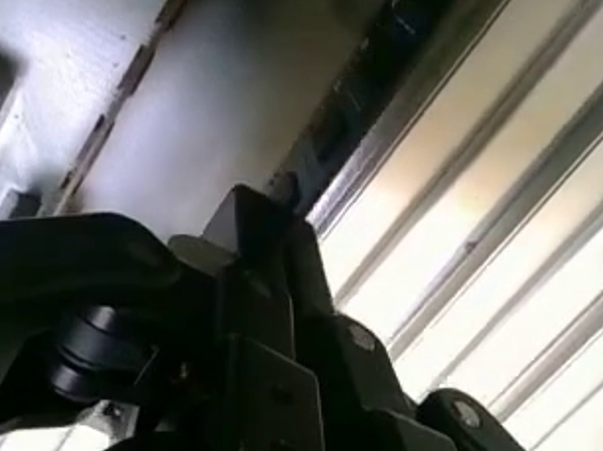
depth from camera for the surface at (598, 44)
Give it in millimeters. 183mm
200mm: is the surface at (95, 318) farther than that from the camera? no
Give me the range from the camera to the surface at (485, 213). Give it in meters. 0.199m
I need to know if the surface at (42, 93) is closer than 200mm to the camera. yes
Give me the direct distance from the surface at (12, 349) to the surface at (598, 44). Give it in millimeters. 147mm
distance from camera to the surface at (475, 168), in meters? 0.194m
